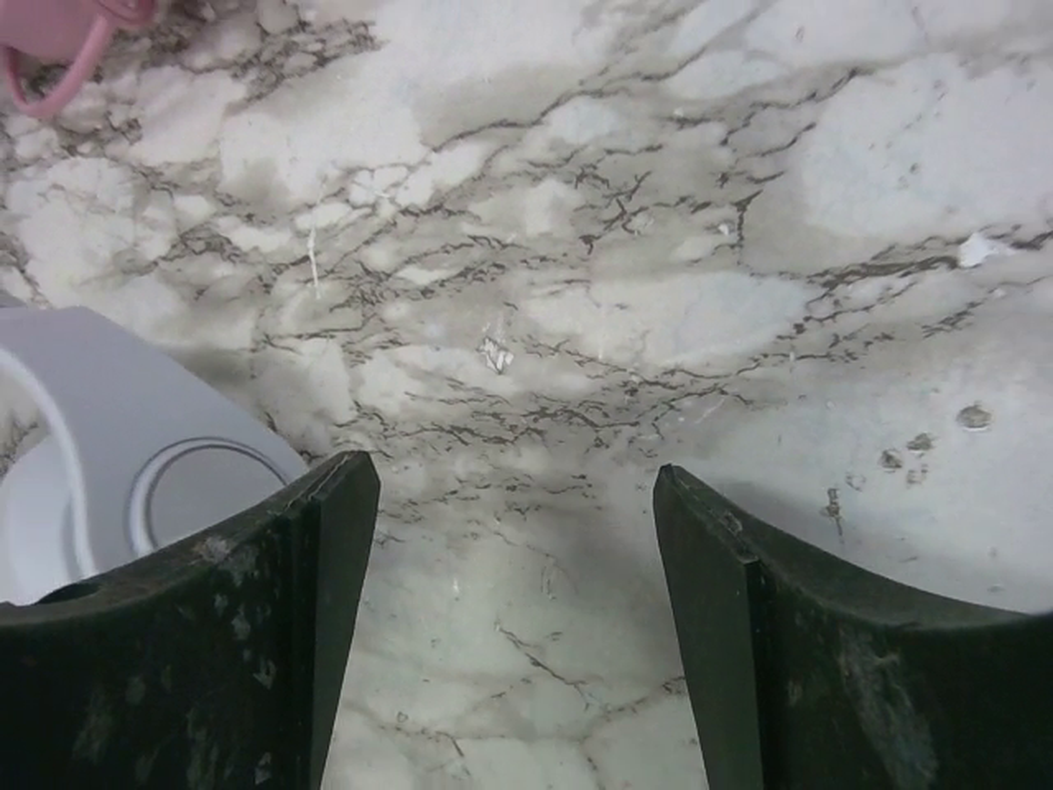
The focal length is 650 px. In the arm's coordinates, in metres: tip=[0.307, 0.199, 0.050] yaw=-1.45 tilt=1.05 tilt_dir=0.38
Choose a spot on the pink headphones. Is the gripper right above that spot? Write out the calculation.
Pink headphones: pixel (71, 32)
Spot straight below the gripper: (564, 482)
Error right in the image ≈ -0.187 m
Error up in the image ≈ 0.176 m
Image right, in the arm's axes = (cos(yaw), sin(yaw)) = (cos(-1.45), sin(-1.45)) = (0.121, -0.993)
Image up, in the arm's axes = (-sin(yaw), cos(yaw)) = (0.993, 0.121)
Move = error right × image right + error up × image up = -0.187 × (0.121, -0.993) + 0.176 × (0.993, 0.121) = (0.152, 0.207) m
New position = tip + move = (0.307, 0.199) + (0.152, 0.207) = (0.459, 0.406) m
Length of the move = √(0.152² + 0.207²) = 0.257 m
Lined up (within 0.02 m)? 0.257 ≥ 0.02, so no
